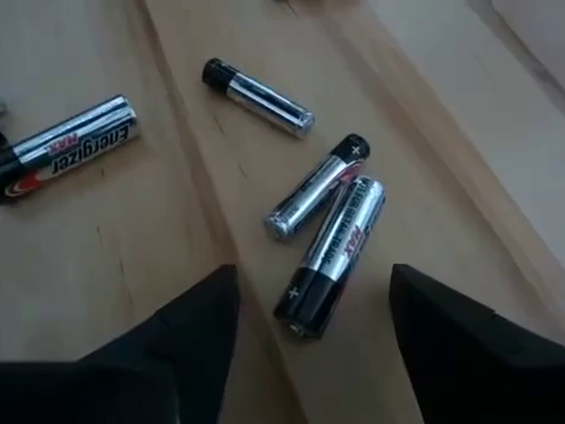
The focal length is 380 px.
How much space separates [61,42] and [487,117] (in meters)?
0.166

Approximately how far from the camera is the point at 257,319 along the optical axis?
0.107 metres

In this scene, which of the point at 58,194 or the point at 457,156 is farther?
the point at 457,156

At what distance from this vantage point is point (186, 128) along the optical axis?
13.3 centimetres

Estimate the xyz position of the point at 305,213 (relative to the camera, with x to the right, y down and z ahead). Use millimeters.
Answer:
(7, 1, 117)

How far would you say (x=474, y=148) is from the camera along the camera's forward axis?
0.140m

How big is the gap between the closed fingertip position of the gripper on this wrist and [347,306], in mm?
15

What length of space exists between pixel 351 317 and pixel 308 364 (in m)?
0.018

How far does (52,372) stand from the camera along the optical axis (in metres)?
0.036

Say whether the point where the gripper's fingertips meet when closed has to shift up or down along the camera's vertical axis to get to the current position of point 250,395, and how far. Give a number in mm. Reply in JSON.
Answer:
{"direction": "down", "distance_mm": 29}

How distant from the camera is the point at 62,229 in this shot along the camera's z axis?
0.372ft

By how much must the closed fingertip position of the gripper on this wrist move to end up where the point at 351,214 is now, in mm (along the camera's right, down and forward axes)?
(13, -18, 4)

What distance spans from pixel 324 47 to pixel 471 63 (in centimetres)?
6.1

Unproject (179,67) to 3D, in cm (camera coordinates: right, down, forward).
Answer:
(-3.9, -5.5, 14.5)

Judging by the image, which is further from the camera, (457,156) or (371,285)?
(457,156)

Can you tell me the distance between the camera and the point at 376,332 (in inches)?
4.29

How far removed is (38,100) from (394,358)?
144mm

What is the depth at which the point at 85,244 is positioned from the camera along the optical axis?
11.2 cm

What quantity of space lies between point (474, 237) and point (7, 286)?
0.462 ft

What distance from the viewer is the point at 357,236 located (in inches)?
4.43

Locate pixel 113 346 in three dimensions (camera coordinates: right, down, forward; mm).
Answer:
(-28, 22, 62)

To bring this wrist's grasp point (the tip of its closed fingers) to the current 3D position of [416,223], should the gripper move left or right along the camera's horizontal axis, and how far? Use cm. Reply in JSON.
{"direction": "right", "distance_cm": 3.6}

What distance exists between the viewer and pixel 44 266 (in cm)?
10.8

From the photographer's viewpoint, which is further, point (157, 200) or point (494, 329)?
point (157, 200)

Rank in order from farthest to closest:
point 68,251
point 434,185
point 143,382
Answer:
point 434,185
point 68,251
point 143,382

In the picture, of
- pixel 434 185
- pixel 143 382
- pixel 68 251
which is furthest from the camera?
pixel 434 185

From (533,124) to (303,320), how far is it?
0.119m
